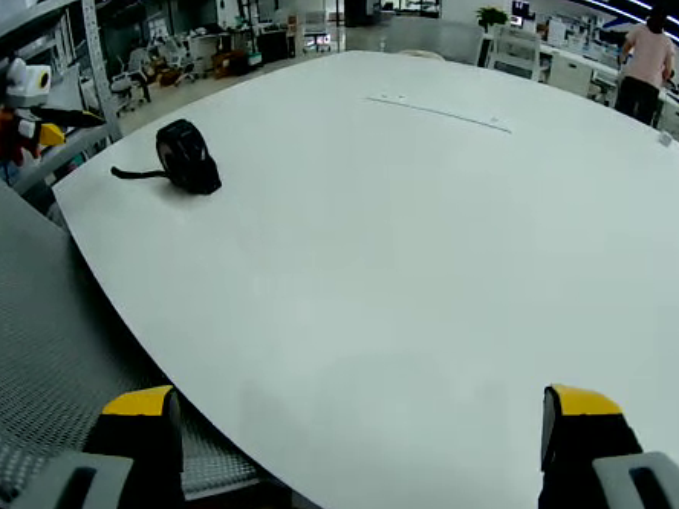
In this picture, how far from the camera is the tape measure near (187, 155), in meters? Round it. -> 0.35m from the camera.
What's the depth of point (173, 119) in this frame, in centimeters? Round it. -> Looks like 63cm.
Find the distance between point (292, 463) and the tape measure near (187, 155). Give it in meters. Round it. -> Straight line: 0.34m.
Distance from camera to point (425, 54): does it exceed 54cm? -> yep
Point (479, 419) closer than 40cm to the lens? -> yep
